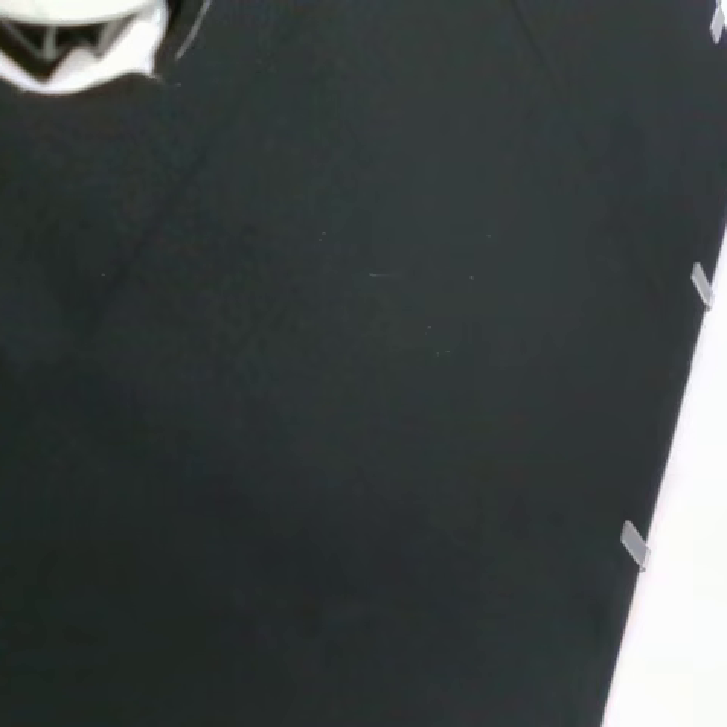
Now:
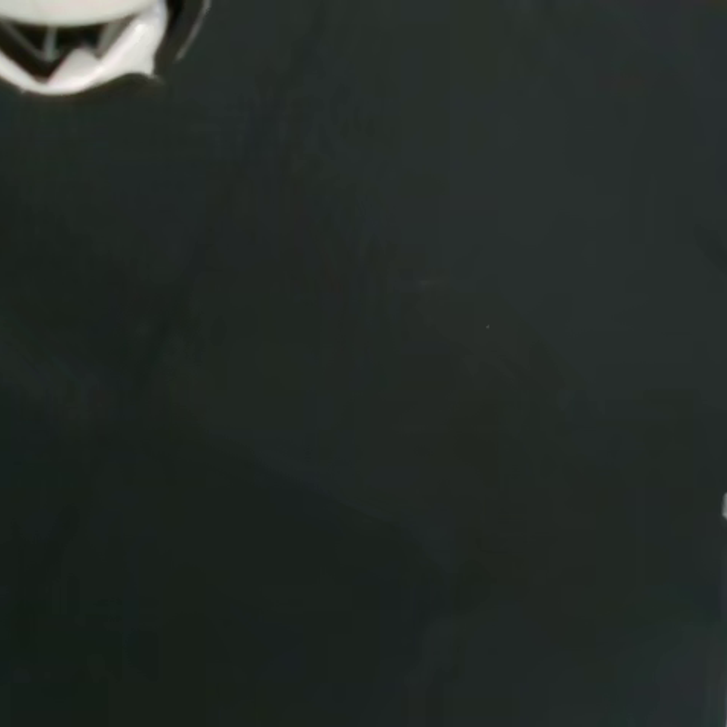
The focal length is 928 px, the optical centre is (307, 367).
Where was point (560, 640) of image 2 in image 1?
[456, 637]
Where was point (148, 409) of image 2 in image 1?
[95, 353]
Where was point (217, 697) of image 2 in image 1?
[124, 645]
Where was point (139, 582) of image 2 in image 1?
[64, 522]
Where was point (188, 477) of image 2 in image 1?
[125, 426]
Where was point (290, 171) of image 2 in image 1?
[263, 144]
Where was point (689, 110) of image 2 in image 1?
[641, 154]
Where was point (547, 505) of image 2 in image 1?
[462, 506]
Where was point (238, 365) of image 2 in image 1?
[189, 324]
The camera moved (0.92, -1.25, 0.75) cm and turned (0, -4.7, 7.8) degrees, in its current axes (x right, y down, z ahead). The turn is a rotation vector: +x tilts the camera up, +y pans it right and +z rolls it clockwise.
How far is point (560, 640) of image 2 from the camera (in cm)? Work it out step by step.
Match in image 1: (456, 637)
Lens distortion: small
Without the rotation = (456, 637) rotated by (0, 4.7, -7.8) degrees = (571, 614)
Shift in y = 614 - 640 = -26 px
Pixels from centre = 614 - 367 = 247 px
Depth = (focal length * move down - pixels from centre * move ahead) / shift = (928 * (-1.25) - 247 * 0.75) / (-26) = (-1160 - 185.25) / (-26) = -1345.25 / (-26) = 51.7 cm
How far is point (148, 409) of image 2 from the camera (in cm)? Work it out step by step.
Match in image 1: (95, 353)
Lens distortion: small
Without the rotation = (95, 353) rotated by (0, 4.7, -7.8) degrees = (174, 377)
Shift in y = 377 - 409 = -32 px
Pixels from centre = 377 - 367 = 10 px
Depth = (focal length * move down - pixels from centre * move ahead) / shift = (928 * (-1.25) - 10 * 0.75) / (-32) = (-1160 - 7.5) / (-32) = -1167.5 / (-32) = 36.5 cm
